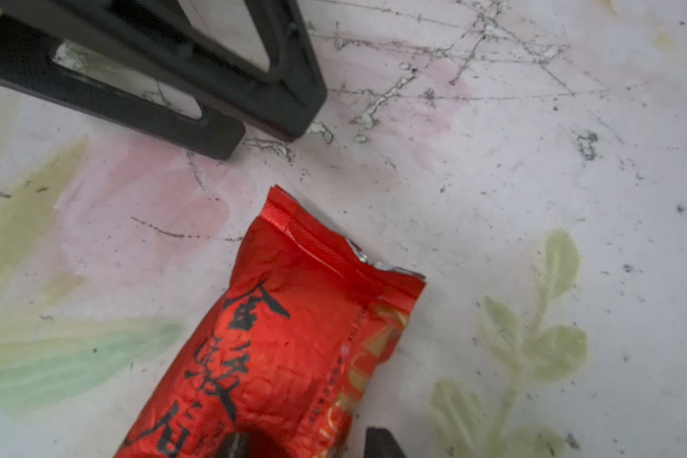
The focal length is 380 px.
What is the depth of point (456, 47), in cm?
17.1
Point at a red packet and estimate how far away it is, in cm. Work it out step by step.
Pixel: (291, 342)
Edges: (177, 355), (342, 452)
Span in the image = √((342 − 177)² + (452 − 355)²) = 191 px
Real span ≈ 4.8 cm
Distance from the camera = focal length × real span / span in the image = 380 × 4.8 / 191 = 9.5 cm
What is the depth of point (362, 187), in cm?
14.7
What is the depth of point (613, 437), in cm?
11.8
